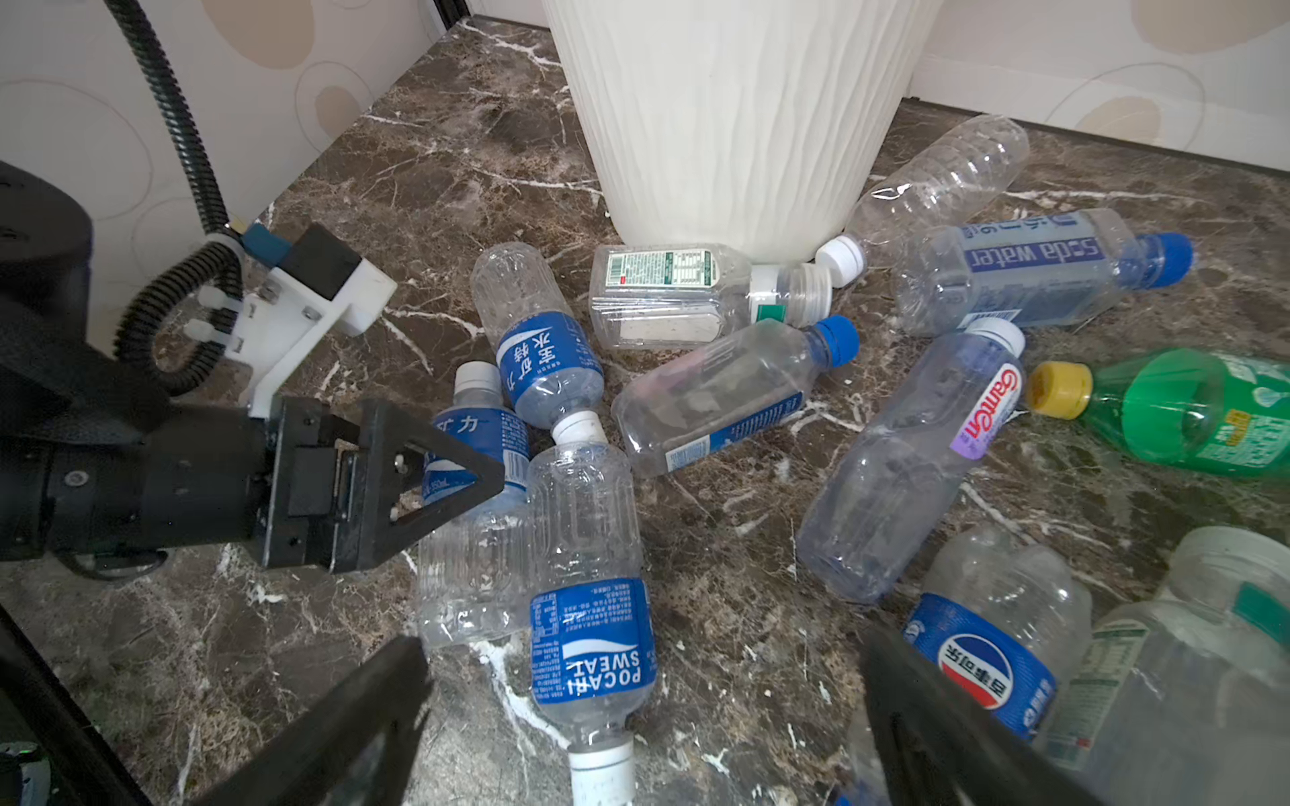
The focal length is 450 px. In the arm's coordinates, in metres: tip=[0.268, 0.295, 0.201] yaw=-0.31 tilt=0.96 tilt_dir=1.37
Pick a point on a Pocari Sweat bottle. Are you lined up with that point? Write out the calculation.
Pocari Sweat bottle: pixel (593, 558)
Going straight down, the gripper lands at: (690, 654)
Error right in the picture ~ -0.043 m
Error up in the picture ~ 0.041 m
Picture right, in the arm's axes = (cos(yaw), sin(yaw)) = (cos(-0.31), sin(-0.31)) = (0.952, -0.305)
Picture up, in the arm's axes = (-sin(yaw), cos(yaw)) = (0.305, 0.952)
Move = error right * picture right + error up * picture up = -0.043 * (0.952, -0.305) + 0.041 * (0.305, 0.952) = (-0.028, 0.052) m
Goal = tip + move = (0.268, 0.295) + (-0.028, 0.052) = (0.240, 0.347) m
Distance to move = sqrt((-0.028)**2 + 0.052**2) = 0.059 m
Lined up (within 0.02 m)? 0.059 >= 0.02, so no
